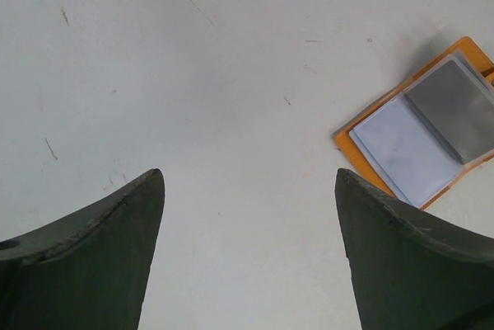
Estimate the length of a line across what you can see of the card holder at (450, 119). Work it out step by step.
True span: about 9.8 cm
Edge pixels: (411, 78), (475, 165)
Span in the image = sqrt((475 - 411)^2 + (165 - 78)^2) = 108 px
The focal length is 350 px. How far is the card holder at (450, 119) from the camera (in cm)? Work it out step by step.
Distance = focal length * true span / span in the image = 350 * 9.8 / 108 = 31.8 cm
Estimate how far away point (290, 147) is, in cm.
34.5
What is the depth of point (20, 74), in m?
0.364
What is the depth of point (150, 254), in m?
0.129
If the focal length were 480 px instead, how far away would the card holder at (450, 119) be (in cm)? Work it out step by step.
Distance = focal length * true span / span in the image = 480 * 9.8 / 108 = 43.6 cm
